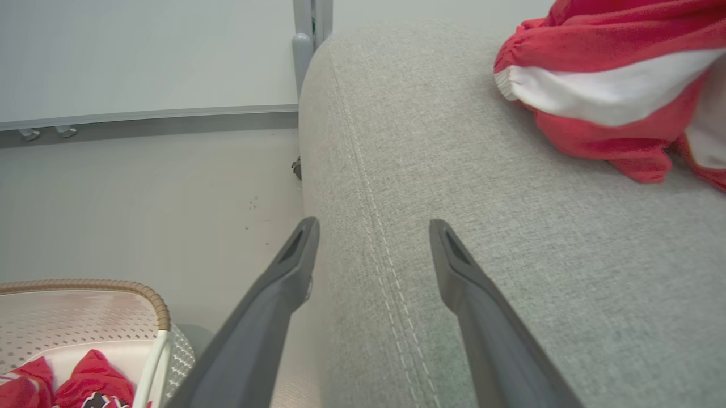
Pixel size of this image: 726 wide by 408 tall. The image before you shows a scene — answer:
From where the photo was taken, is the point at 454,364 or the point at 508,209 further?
the point at 508,209

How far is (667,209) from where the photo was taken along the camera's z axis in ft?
0.469

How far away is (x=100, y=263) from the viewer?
46.7cm

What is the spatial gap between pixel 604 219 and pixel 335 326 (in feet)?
0.517

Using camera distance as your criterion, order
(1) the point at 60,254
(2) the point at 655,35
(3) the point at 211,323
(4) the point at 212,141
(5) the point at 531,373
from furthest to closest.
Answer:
1. (4) the point at 212,141
2. (1) the point at 60,254
3. (3) the point at 211,323
4. (2) the point at 655,35
5. (5) the point at 531,373

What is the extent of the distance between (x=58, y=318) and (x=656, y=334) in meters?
0.554

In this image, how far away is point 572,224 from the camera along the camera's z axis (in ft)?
0.453

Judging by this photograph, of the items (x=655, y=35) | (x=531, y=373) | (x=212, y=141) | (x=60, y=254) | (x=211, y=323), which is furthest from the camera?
(x=212, y=141)

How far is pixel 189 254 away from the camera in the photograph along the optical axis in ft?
1.608

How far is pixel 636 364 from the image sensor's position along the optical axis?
10.2 cm

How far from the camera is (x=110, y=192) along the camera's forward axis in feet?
1.849

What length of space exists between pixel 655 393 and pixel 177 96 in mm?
794

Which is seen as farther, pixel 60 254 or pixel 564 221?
pixel 60 254

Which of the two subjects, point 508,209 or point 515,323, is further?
point 508,209

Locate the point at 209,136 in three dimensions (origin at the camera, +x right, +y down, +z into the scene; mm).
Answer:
(-382, -167, 695)

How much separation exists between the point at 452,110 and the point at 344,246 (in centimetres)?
12.4

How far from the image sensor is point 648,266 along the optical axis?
0.407 feet

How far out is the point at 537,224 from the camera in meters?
0.140

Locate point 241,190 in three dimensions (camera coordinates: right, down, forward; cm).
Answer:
(-25.5, -2.8, 59.1)

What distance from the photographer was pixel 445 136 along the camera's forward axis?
0.609 ft

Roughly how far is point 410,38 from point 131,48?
56.9cm

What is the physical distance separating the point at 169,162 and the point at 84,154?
20.9cm

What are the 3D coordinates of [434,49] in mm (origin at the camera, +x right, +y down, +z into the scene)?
(69, -148, 265)
